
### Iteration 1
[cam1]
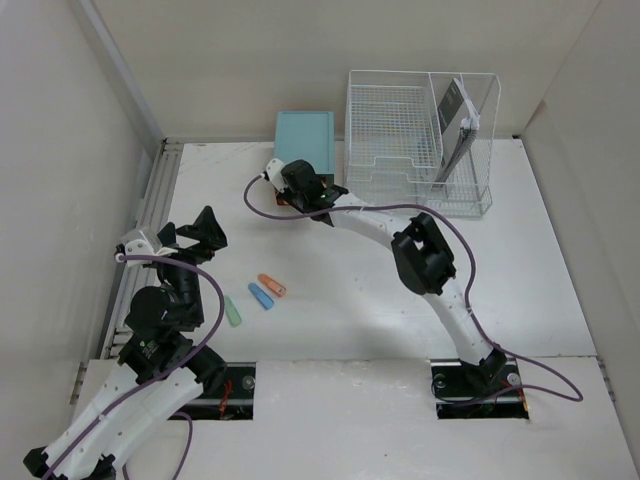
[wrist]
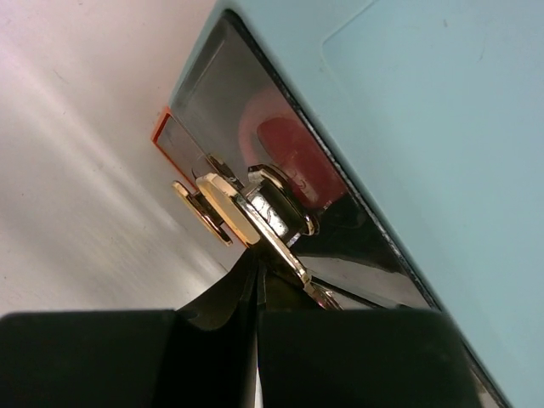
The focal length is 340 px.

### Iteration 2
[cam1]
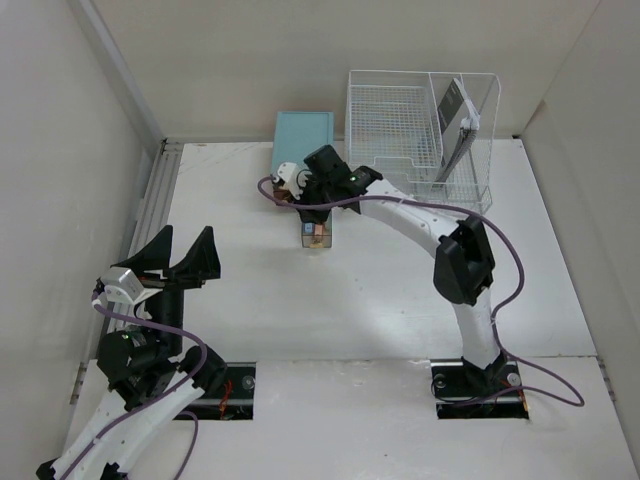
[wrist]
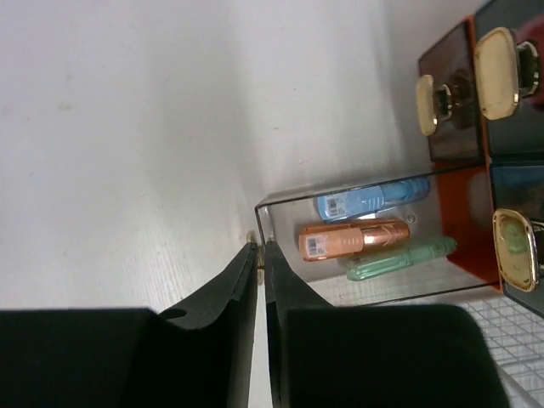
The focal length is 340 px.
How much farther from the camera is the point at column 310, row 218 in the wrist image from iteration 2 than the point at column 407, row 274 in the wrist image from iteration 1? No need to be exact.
20 cm
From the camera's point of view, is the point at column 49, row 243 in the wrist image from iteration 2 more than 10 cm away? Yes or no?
Yes
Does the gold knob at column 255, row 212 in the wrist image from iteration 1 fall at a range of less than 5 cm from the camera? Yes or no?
No
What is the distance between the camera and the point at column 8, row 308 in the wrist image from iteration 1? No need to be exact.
About 16 cm
